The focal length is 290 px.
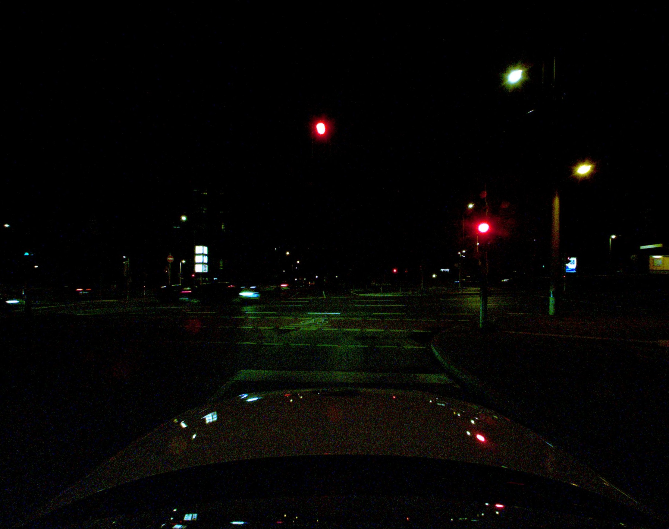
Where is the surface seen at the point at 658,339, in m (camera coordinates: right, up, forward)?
(6.99, -1.61, 6.34)

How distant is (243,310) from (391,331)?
340 inches

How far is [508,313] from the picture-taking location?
13.1m

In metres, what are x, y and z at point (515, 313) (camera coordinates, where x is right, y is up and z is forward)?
(8.02, -2.15, 12.99)

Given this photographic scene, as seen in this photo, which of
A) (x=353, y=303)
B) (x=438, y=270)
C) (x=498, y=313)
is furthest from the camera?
(x=438, y=270)

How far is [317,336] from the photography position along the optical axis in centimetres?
787

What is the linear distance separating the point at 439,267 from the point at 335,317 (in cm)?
5528

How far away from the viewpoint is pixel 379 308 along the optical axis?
1531 centimetres

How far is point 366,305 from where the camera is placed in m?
16.6

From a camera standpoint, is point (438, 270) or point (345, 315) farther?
point (438, 270)

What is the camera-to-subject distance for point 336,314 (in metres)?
13.1

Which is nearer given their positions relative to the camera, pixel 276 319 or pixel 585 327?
pixel 585 327

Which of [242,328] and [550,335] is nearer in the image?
[550,335]

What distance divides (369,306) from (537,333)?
9.11 meters

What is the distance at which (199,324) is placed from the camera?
10.1 metres

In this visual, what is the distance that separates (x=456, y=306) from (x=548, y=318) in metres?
5.51

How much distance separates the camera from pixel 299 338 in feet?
24.6

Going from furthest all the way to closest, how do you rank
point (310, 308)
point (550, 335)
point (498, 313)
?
point (310, 308) > point (498, 313) > point (550, 335)

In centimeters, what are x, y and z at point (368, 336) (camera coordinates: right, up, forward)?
(91, -196, 800)

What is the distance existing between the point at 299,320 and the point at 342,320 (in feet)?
5.38

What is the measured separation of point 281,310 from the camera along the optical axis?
1461 cm

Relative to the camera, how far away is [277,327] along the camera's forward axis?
9.41 metres

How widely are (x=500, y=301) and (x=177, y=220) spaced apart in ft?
201
